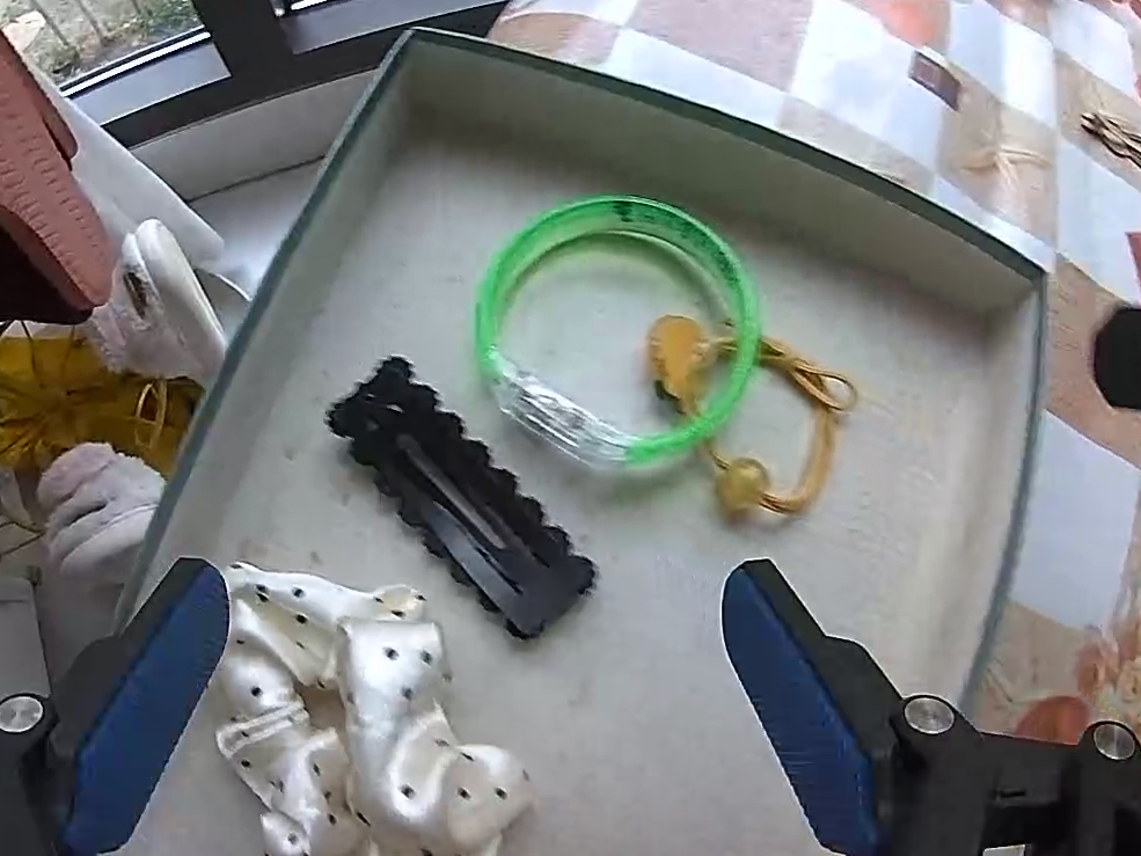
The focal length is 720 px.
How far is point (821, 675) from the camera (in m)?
0.08
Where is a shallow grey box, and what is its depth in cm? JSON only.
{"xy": [871, 586], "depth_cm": 17.5}
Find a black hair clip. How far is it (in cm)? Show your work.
Location: (461, 498)
Edge pixels: (356, 388), (565, 616)
Size in the image = √((565 − 356)² + (616 − 388)²) = 309 px
Actual size ≈ 8.2 cm
Distance = focal length × actual size ÷ size in the image = 720 × 8.2 ÷ 309 = 19.1 cm
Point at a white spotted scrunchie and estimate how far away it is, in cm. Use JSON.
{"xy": [368, 753], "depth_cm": 13.0}
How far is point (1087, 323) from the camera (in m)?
0.20
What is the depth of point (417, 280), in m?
0.21
